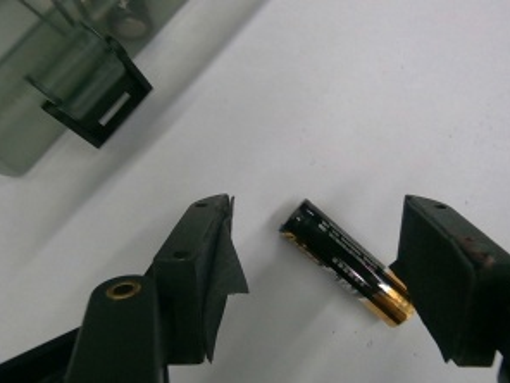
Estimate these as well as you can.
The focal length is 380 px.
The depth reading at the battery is 11.7 cm.
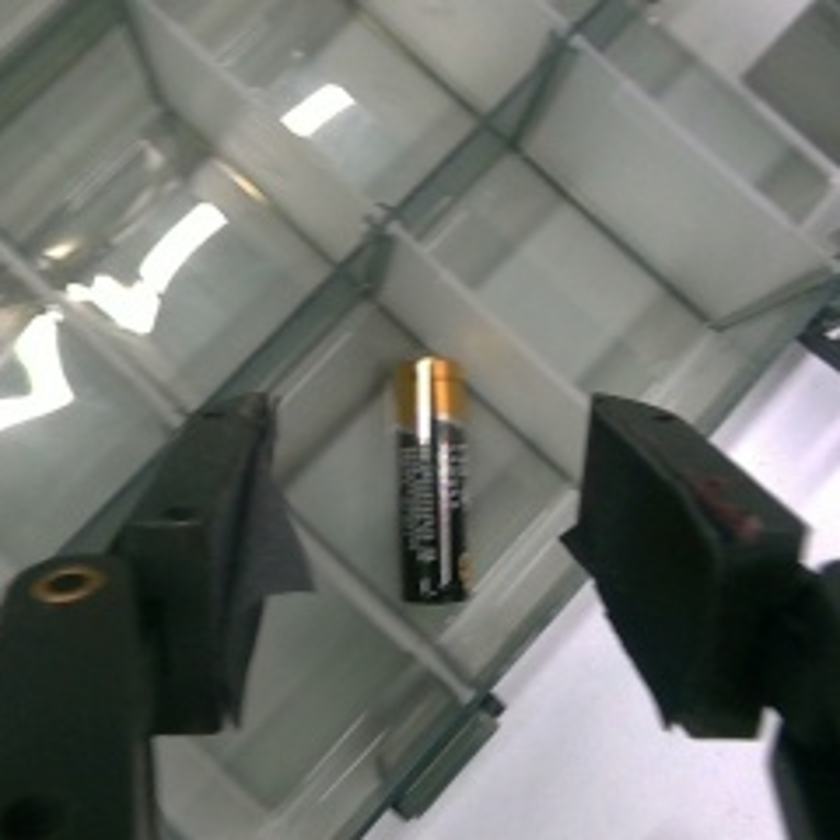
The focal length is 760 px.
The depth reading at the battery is 15.2 cm.
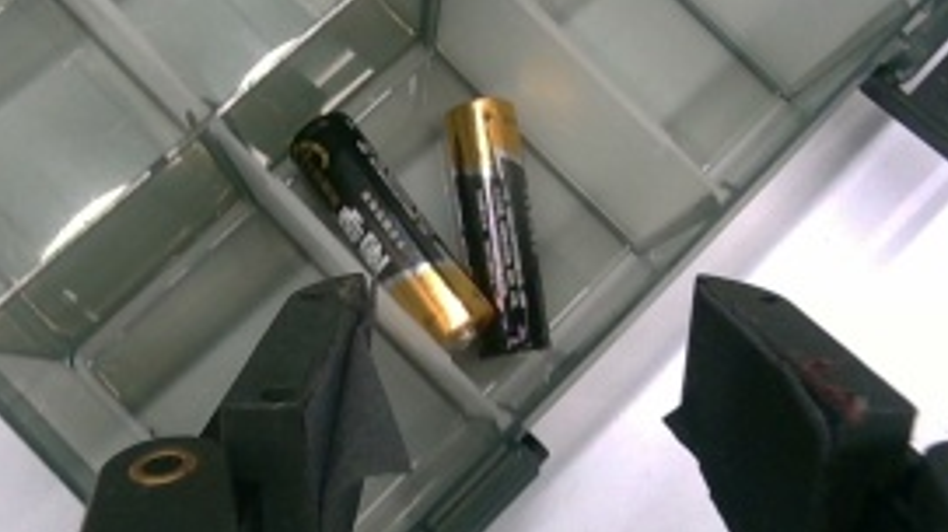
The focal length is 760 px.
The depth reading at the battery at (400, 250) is 13.3 cm.
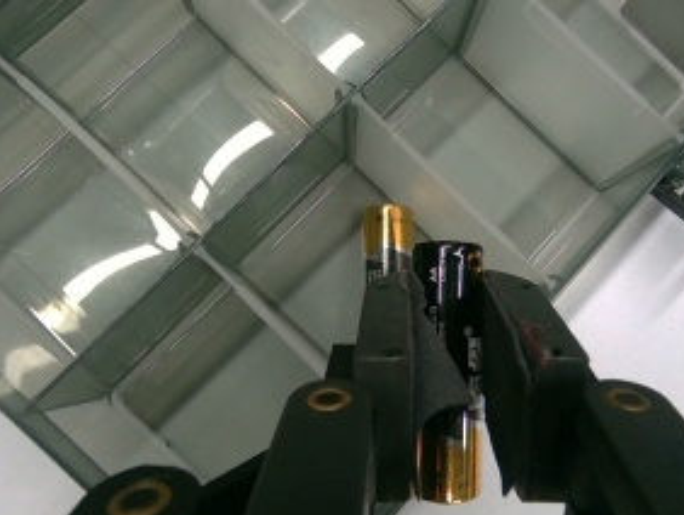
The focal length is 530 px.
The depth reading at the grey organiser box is 15.1 cm.
